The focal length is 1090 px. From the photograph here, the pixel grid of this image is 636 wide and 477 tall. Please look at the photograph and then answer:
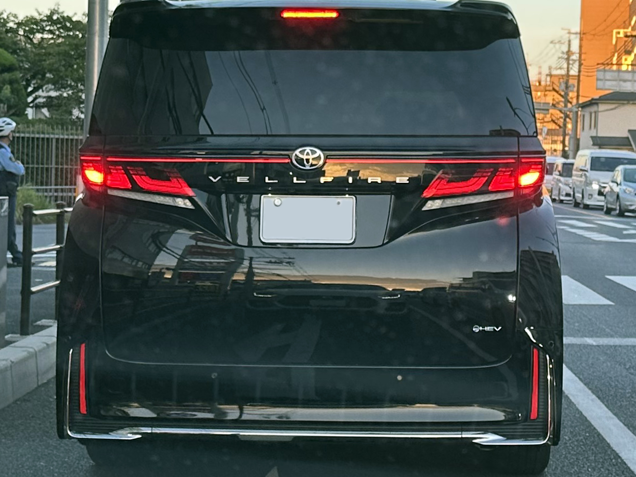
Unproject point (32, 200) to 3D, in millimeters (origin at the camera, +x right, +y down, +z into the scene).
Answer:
(-5507, -741, 21103)

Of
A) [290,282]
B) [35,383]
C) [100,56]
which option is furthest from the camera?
[100,56]

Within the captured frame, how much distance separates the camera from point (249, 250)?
3521 millimetres

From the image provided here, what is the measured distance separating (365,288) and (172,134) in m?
0.82

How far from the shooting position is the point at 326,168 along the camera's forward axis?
3.55 m

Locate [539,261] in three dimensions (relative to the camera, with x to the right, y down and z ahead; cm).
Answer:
(74, 8, 363)

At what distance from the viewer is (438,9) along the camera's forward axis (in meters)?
3.74

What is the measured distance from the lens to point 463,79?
362cm

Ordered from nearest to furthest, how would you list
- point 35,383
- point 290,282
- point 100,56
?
point 290,282, point 35,383, point 100,56

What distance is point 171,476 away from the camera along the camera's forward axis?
4.59 meters

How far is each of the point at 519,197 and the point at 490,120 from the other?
0.27 m

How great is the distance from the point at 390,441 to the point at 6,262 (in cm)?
407

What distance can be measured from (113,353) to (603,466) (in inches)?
93.3

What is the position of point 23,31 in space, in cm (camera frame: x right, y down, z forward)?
(-1369, -960, 5067)

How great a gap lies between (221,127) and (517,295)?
1.12 m

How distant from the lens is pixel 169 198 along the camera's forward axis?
3597 millimetres

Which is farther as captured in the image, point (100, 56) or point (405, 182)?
point (100, 56)

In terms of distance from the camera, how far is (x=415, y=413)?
355 centimetres

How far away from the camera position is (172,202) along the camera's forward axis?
142 inches

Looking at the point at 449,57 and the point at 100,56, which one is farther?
the point at 100,56

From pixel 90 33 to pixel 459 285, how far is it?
378 inches

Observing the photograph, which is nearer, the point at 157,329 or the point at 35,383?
the point at 157,329

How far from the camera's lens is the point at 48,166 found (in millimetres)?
23268
